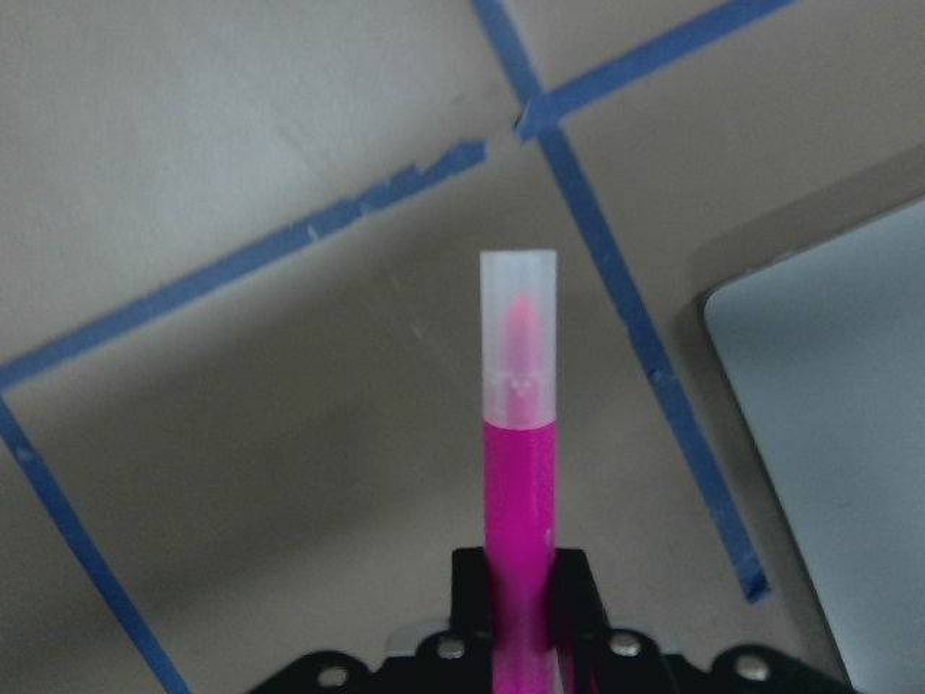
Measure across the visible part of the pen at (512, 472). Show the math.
Real size ≈ 1.5 cm
Opposite edges: (484, 472), (554, 472)
Size in pixels = 554 - 484 = 70 px
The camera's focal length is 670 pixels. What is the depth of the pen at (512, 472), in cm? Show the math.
Depth = focal length * real size / size in pixels = 670 * 1.5 / 70 = 14.4 cm
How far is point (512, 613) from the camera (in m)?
0.14
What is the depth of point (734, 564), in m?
0.26
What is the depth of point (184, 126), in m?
0.24
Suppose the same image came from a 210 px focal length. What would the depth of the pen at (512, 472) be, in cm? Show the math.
Depth = focal length * real size / size in pixels = 210 * 1.5 / 70 = 4.5 cm
